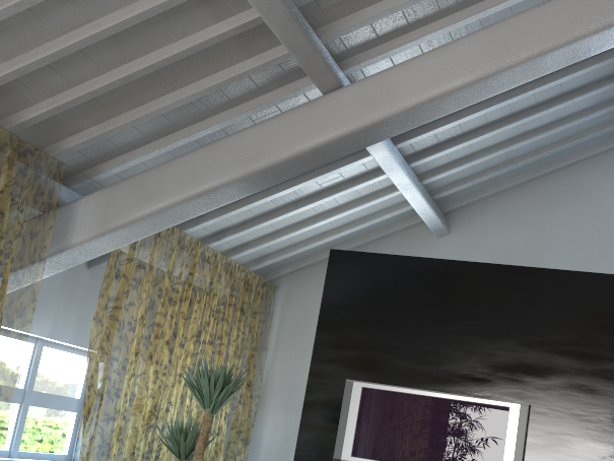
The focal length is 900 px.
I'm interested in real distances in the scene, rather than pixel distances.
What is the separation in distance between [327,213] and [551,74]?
2297 mm

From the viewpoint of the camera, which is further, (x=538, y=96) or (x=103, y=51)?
(x=538, y=96)

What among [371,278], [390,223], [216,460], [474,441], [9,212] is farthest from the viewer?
[216,460]

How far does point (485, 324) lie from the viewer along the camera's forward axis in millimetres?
6342

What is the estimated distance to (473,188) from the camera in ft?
26.9

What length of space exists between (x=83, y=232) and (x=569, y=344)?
332cm

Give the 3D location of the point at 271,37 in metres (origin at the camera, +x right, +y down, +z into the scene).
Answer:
(-0.20, -1.12, 5.29)

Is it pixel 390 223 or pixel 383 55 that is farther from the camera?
pixel 390 223

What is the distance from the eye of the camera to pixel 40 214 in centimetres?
1066

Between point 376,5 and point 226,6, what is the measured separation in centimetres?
89

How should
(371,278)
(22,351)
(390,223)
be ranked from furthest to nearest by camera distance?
1. (22,351)
2. (390,223)
3. (371,278)

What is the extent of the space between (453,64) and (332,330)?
7.82 ft

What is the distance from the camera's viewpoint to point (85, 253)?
595 cm

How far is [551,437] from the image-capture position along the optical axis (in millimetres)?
5969

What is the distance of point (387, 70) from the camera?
5364mm

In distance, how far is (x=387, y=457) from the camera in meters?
6.28

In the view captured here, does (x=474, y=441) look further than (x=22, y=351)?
No

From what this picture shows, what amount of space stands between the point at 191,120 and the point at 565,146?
3.49 meters

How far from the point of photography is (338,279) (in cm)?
684

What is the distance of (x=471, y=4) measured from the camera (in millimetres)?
5482

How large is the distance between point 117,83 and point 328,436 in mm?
2927

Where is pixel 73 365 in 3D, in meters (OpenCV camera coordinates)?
(-1.94, 1.12, 7.67)

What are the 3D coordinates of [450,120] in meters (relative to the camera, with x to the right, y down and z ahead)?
(1.08, -0.83, 6.73)
